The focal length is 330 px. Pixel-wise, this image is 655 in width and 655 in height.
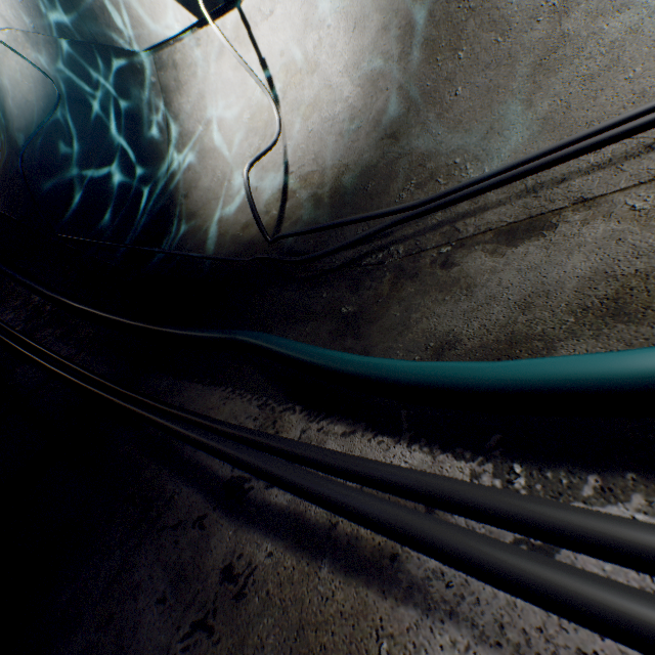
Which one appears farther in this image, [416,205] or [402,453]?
[416,205]

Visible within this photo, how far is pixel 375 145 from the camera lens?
2.21 metres

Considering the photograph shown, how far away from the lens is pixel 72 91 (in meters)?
4.27

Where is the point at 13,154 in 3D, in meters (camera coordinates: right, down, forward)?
(-4.69, -2.59, 4.90)

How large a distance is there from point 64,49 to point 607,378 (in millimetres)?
6198

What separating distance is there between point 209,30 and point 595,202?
359 centimetres

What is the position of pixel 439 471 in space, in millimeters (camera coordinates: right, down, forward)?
(270, 346, 789)

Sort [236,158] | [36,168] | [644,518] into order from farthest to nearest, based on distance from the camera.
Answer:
1. [36,168]
2. [236,158]
3. [644,518]

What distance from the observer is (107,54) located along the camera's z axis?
149 inches

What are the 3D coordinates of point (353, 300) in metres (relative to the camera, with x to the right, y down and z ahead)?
(0.13, -0.14, 1.69)

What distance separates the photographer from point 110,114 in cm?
409

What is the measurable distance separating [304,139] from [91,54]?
3366 mm

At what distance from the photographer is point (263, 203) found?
2.87 m

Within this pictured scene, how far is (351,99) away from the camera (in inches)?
93.1

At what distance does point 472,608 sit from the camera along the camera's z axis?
1.86ft

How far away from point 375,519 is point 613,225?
3.63 feet

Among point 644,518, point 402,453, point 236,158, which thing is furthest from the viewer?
point 236,158

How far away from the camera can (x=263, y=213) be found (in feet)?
9.27

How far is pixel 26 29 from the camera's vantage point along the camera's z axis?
159 inches

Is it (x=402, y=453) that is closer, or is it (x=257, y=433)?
(x=402, y=453)

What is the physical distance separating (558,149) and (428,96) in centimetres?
102

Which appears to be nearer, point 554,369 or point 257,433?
point 554,369

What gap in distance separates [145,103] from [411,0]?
10.6 ft
